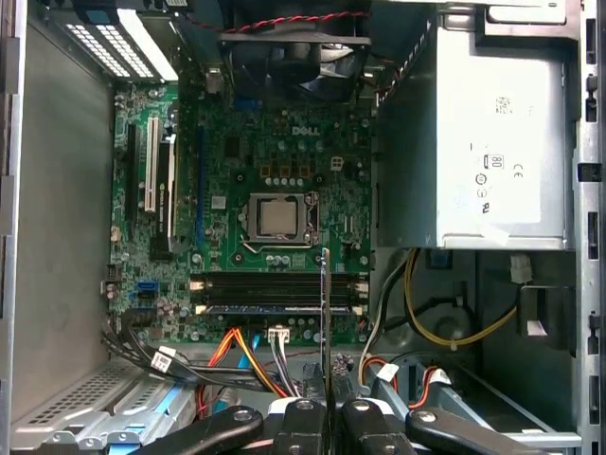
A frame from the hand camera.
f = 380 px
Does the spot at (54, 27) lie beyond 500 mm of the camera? No
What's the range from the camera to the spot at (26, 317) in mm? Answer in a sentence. Along the camera's viewing axis, the spot at (26, 317) is 245 mm out.
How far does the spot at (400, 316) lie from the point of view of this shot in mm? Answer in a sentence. In this image, the depth of the spot at (400, 316) is roughly 366 mm.
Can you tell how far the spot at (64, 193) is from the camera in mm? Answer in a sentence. The depth of the spot at (64, 193) is 284 mm.
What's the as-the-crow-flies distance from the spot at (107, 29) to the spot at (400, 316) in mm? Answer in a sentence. The estimated distance from the spot at (400, 316) to the spot at (107, 29) is 340 mm.
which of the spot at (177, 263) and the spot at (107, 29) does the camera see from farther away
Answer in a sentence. Between the spot at (177, 263) and the spot at (107, 29), the object deeper in the scene is the spot at (177, 263).
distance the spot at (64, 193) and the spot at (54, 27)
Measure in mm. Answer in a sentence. The actual distance between the spot at (64, 193) and the spot at (54, 27) is close to 118 mm.
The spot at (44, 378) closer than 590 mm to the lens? Yes
